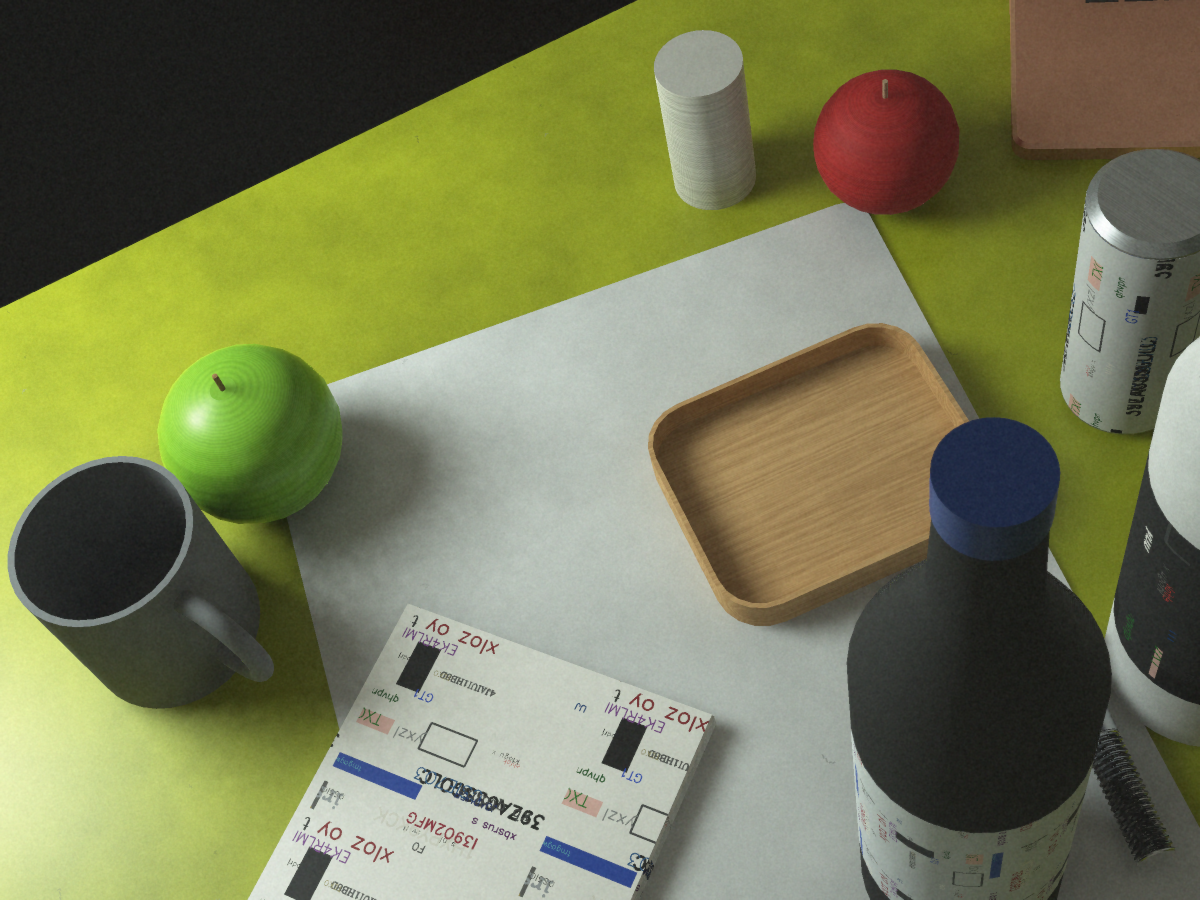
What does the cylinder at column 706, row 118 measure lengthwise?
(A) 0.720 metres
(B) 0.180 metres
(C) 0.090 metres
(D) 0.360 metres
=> C
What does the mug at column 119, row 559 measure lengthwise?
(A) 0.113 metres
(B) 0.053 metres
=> A
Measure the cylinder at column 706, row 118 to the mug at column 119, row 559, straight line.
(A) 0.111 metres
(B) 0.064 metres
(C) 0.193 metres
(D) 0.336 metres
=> D
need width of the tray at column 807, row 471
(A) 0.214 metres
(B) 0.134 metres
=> B
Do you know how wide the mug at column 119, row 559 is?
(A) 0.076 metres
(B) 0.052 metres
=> A
